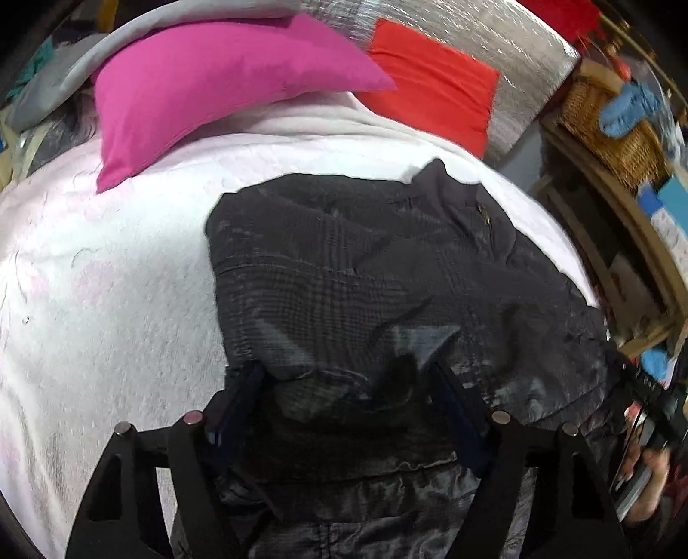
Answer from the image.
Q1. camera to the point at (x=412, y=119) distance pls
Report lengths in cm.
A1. About 50.4 centimetres.

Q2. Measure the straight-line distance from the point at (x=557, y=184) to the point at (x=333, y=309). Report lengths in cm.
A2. Around 112.9 centimetres.

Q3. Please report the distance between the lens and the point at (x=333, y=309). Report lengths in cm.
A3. I'd say 12.4 centimetres.

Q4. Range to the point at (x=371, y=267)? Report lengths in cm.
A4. It's roughly 14.8 centimetres from the lens.

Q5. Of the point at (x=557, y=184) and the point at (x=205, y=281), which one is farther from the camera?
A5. I'd go with the point at (x=557, y=184).

